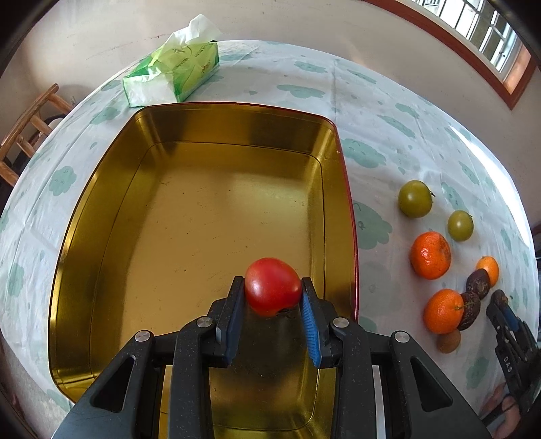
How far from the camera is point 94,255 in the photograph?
0.371 feet

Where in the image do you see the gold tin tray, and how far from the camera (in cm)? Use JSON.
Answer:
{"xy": [101, 209], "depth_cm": 11.9}

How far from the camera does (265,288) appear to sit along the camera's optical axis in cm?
10.2

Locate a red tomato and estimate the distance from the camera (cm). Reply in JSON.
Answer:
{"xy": [272, 285], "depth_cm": 10.2}

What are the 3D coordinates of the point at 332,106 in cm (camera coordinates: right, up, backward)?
(8.3, 16.8, -24.1)

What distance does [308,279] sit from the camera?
114 mm

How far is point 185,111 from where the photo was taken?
0.146m

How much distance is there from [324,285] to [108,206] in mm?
178

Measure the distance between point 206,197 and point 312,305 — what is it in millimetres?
118

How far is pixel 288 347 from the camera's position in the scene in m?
0.121

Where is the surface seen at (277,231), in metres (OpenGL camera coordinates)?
(0.004, -0.002, -0.156)

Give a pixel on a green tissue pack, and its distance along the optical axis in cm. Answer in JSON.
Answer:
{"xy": [172, 76], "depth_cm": 17.8}

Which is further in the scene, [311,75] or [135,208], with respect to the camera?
[311,75]

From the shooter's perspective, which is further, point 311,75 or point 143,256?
point 311,75

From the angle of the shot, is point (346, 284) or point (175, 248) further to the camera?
point (175, 248)

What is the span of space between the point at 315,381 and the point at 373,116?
32.7 cm

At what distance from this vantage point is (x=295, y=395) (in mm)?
107

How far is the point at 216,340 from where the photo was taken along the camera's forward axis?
7.1cm

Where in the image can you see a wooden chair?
(27, 116)

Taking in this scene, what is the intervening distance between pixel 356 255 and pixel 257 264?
0.173 feet

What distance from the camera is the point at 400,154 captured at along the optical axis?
0.720 ft
